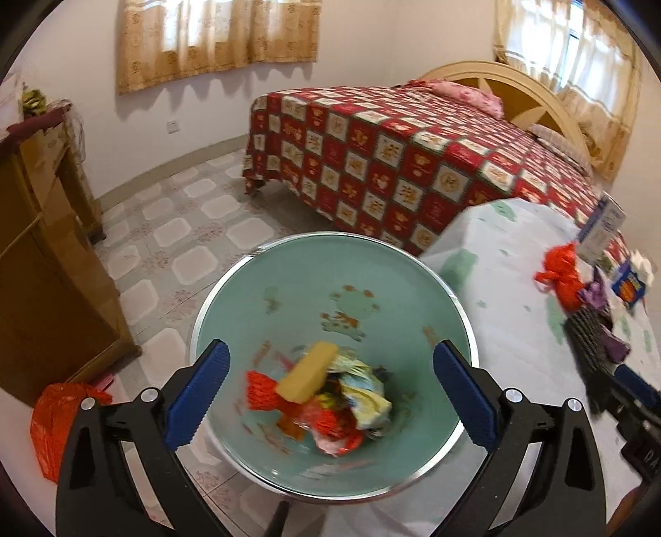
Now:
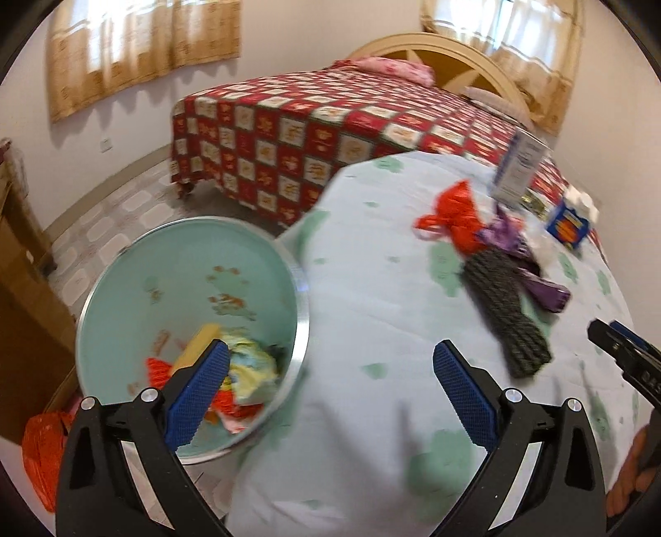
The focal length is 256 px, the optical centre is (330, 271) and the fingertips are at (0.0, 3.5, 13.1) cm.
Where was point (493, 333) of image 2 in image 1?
[581, 376]
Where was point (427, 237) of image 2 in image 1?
[542, 290]
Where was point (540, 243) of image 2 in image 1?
[616, 305]
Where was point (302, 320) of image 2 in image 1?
[475, 358]
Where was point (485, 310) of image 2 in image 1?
[578, 357]
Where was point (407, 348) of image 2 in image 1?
[542, 385]
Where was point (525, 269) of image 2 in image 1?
[605, 326]
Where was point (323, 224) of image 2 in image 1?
[475, 268]
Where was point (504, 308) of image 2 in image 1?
[594, 358]
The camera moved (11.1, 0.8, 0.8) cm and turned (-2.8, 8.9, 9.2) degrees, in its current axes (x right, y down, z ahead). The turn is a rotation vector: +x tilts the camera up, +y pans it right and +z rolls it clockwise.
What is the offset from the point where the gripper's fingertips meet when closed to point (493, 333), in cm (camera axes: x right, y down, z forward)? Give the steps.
Match in image 1: (581, 376)
Lens distortion: too large to triangulate
Depth ~ 18.4 cm
Right of the camera ~ 14.1 cm
Down from the camera ~ 5.3 cm
Offset = (right, down, depth) - fingertips = (14.1, 5.3, 18.4) - (0.0, 3.5, 13.1) = (14.1, 1.8, 5.3) cm
Is that point where the fingertips would close? no
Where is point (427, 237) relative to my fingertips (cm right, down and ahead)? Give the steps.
Match in image 1: (542, 290)
Lens distortion: too large to triangulate
Depth ~ 24.9 cm
Right of the camera ~ 10.0 cm
Down from the camera ~ -3.5 cm
Offset = (right, down, depth) - fingertips = (10.0, -3.5, 24.9) - (0.0, 3.5, 13.1) = (10.0, -7.0, 11.8) cm
Is that point where the fingertips would close? no
